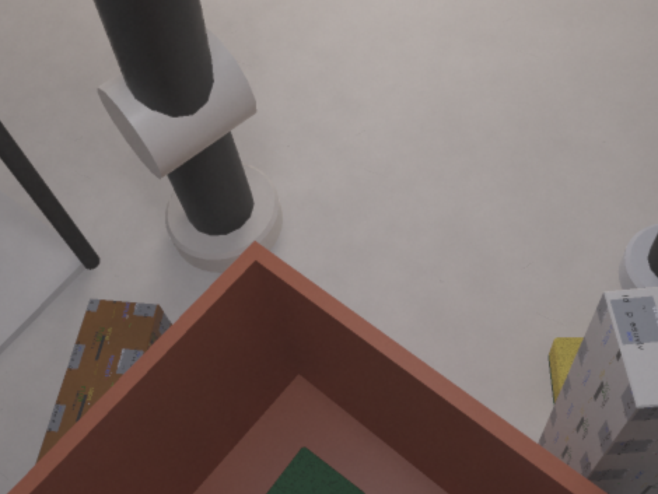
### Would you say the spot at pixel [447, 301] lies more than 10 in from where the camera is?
Yep

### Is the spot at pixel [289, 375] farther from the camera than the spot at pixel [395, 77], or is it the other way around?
The spot at pixel [395, 77] sits farther back.

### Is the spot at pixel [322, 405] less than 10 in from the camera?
Nope

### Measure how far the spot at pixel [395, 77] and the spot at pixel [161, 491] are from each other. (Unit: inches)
Roughly 20.6 in.

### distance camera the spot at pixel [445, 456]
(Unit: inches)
The camera is 22.1 in from the spot at pixel [445, 456].

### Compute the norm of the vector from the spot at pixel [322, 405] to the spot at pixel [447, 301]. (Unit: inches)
6.1 in

